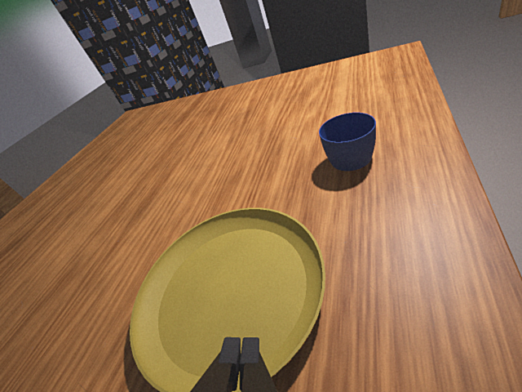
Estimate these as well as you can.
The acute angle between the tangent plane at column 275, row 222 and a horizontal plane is 37 deg.
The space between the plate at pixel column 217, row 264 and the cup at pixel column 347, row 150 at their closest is 10.1 cm.
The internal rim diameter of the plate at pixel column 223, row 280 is 19.2 cm.
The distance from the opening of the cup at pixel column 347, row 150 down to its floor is 4.5 cm.
